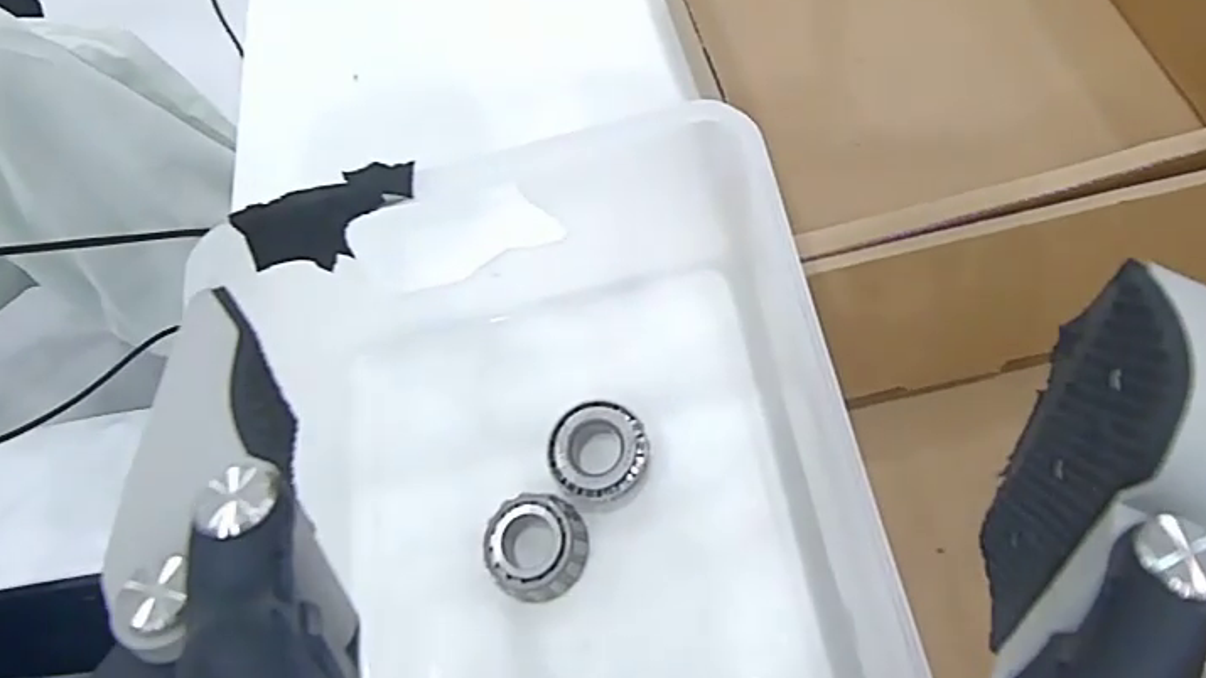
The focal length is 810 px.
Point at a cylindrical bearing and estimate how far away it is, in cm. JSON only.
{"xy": [533, 535], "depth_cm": 29.9}
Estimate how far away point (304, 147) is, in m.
0.413
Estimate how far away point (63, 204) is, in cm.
56.9
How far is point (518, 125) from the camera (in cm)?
40.0
